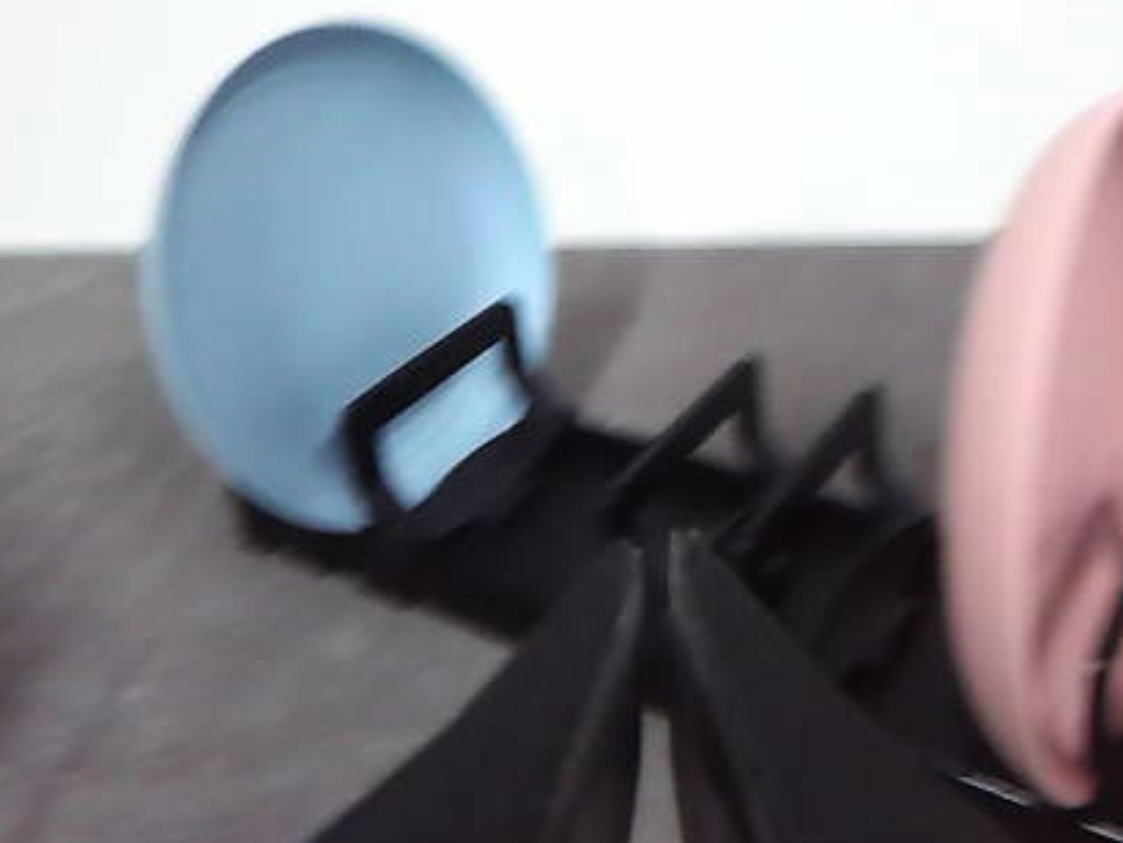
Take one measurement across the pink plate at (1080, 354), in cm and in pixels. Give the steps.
True size: about 17.8 cm
Edge pixels: (1027, 777), (1118, 96)
Size in pixels = sqrt((1118 - 1027)^2 + (777 - 96)^2) = 687 px
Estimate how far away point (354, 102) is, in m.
0.509
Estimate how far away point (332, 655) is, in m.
0.458
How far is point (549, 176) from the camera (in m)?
0.751
